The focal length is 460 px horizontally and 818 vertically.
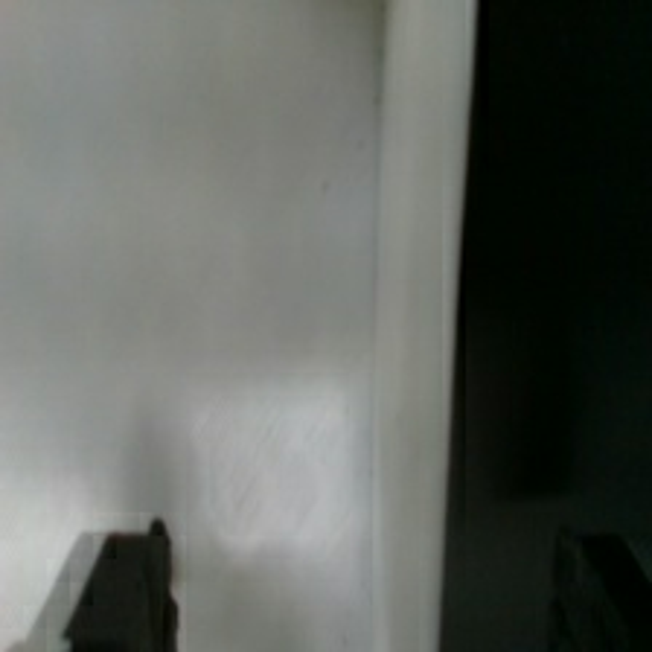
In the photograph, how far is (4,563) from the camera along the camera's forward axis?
111mm
